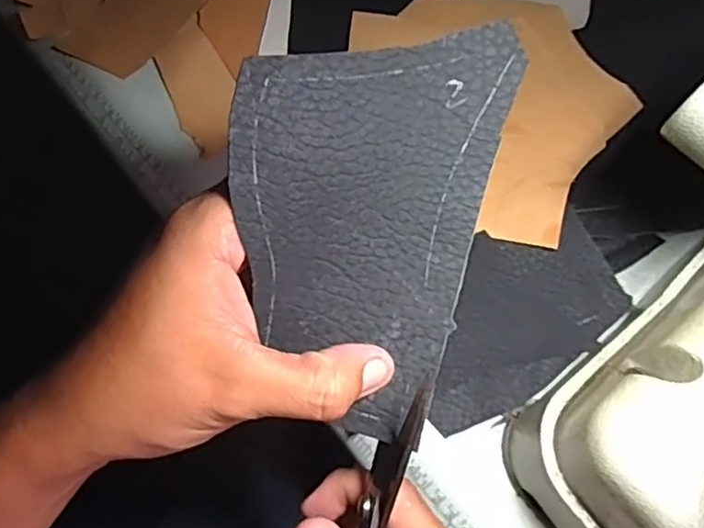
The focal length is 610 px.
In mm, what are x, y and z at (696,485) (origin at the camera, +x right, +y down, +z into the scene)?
(130, 84, 268)

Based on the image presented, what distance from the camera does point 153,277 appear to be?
0.218 metres

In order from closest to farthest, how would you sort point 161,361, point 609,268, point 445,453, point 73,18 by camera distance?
1. point 161,361
2. point 445,453
3. point 609,268
4. point 73,18

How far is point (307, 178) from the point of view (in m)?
0.230

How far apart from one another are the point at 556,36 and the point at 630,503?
321mm

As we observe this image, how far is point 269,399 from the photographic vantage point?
0.221m

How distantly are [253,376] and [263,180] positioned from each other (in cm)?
7.1

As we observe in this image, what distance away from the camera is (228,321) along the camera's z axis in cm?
22.5

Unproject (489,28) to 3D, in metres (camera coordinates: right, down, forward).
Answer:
(0.050, -0.089, 0.234)

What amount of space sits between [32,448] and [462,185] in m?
0.193

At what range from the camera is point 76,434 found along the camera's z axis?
21.9cm

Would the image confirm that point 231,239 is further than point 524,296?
No

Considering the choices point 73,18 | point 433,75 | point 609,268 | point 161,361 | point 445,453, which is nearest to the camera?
point 161,361

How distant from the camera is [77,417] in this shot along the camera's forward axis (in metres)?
0.218

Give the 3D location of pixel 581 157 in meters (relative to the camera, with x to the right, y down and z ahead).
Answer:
(0.146, -0.071, 0.423)

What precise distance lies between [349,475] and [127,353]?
0.405 feet

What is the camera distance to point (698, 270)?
0.361m

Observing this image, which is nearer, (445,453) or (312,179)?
(312,179)

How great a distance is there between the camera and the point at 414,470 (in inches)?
14.44

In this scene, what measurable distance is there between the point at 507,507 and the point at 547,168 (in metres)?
0.207

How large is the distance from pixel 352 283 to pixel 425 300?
29 millimetres

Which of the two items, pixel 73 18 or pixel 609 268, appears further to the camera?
pixel 73 18

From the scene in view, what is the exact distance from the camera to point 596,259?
40.6 centimetres
